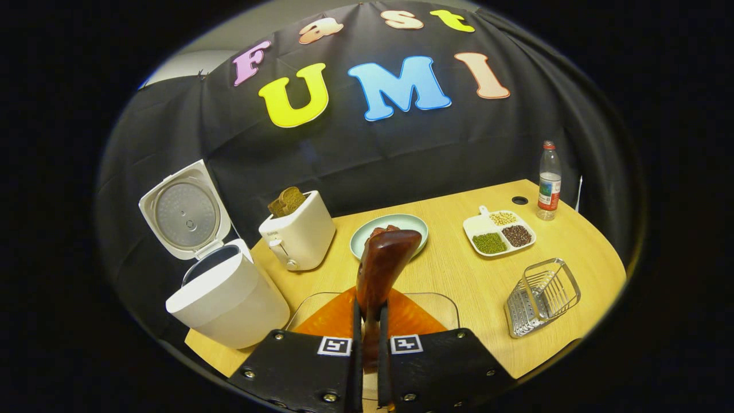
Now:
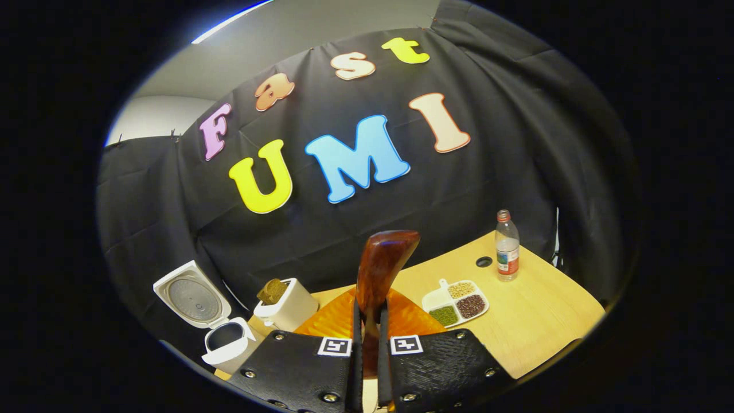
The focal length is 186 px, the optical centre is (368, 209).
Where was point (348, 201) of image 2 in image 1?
[386, 121]
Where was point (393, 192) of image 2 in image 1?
[432, 122]
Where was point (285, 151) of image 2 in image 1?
[326, 73]
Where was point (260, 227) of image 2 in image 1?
[280, 146]
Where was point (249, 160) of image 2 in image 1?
[284, 80]
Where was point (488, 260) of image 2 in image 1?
[524, 200]
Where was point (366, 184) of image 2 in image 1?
[406, 108]
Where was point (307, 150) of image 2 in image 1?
[350, 73]
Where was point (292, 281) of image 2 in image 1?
[313, 193]
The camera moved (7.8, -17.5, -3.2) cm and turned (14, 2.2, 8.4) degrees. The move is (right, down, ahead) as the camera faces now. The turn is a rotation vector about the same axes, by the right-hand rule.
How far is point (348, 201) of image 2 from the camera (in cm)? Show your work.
Match in image 1: (386, 121)
Lens distortion: too large to triangulate
Depth by eye ≈ 75.3 cm
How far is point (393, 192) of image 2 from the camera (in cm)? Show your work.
Match in image 1: (432, 122)
Lens distortion: too large to triangulate
Depth by eye ≈ 72.5 cm
